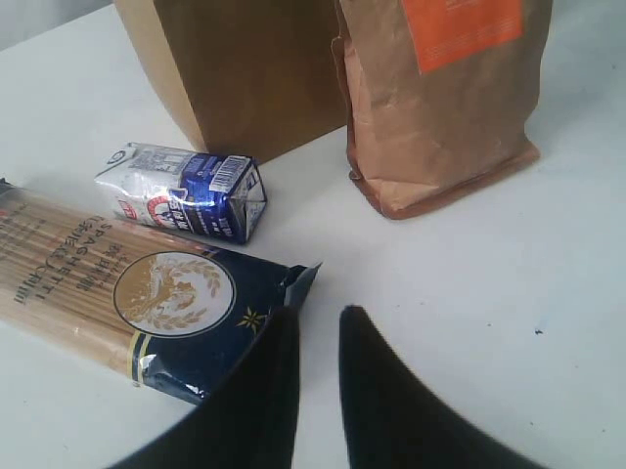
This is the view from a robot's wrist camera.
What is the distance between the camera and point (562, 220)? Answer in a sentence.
Measured from the camera, point (562, 220) is 29.5 centimeters away.
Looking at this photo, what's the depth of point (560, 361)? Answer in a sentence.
The camera sees point (560, 361) at a depth of 23.1 centimeters.
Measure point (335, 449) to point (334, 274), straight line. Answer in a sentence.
The estimated distance from point (334, 274) to point (335, 449) is 10.0 centimeters.
